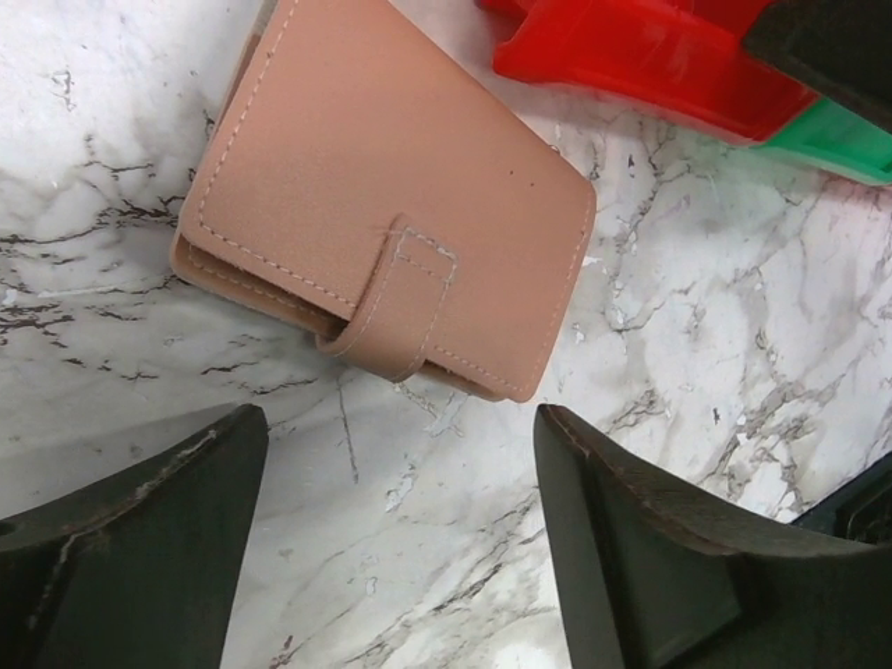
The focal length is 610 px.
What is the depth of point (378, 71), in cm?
13.2
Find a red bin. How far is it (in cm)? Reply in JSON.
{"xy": [648, 49], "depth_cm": 15.4}
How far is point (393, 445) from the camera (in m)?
0.179
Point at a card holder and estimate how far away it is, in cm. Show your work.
Location: (386, 219)
Endpoints: (334, 355), (458, 67)
Apparent size = √((458 − 334)² + (355 − 67)²) = 314 px
Physical size ≈ 7.5 cm
Depth = focal length × physical size ÷ apparent size = 610 × 7.5 ÷ 314 = 14.6 cm
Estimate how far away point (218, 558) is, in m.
0.113
